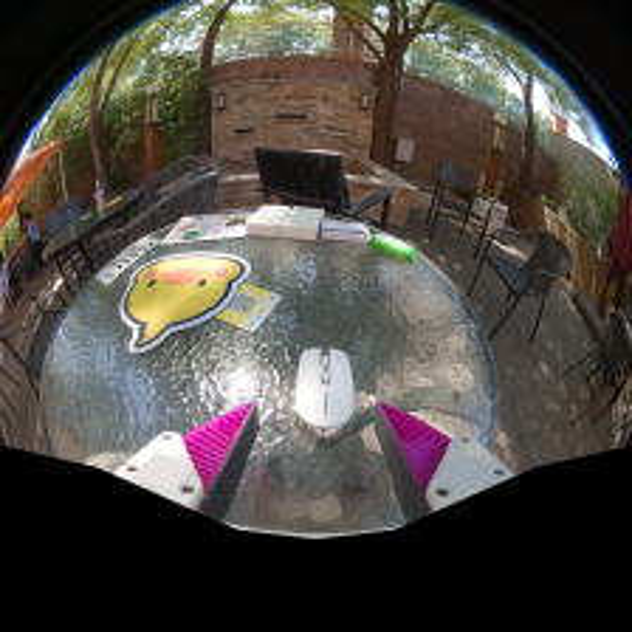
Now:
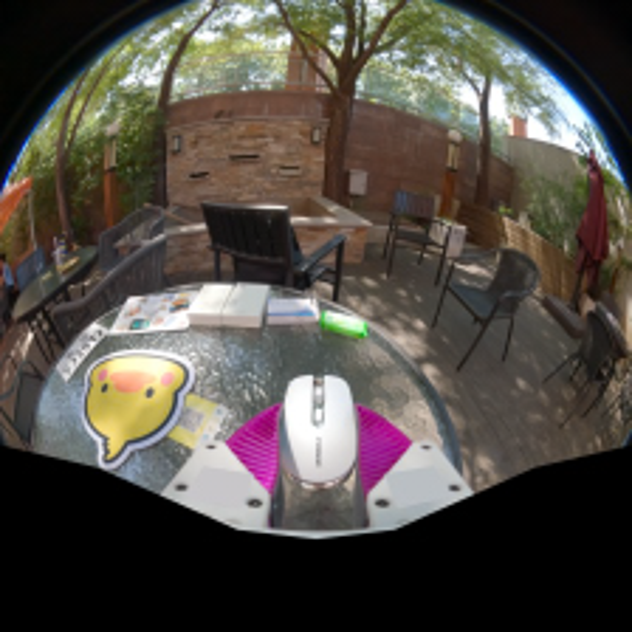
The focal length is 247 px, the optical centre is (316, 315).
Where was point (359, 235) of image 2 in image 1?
[404, 198]
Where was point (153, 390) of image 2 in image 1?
[205, 281]
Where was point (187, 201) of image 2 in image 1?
[232, 155]
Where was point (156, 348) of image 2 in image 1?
[211, 251]
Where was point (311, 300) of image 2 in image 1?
[363, 225]
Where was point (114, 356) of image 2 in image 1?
[165, 259]
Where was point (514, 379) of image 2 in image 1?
[538, 363]
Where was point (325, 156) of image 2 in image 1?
[373, 121]
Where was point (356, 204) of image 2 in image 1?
[402, 170]
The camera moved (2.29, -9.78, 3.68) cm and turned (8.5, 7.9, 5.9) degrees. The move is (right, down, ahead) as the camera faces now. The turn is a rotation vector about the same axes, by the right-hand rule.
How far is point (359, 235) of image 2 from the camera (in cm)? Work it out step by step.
In image 1: (404, 198)
Lens distortion: too large to triangulate
Estimated depth ~ 244.9 cm
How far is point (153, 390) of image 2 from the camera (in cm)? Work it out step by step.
In image 1: (205, 281)
Lens distortion: too large to triangulate
Estimated depth ~ 31.2 cm
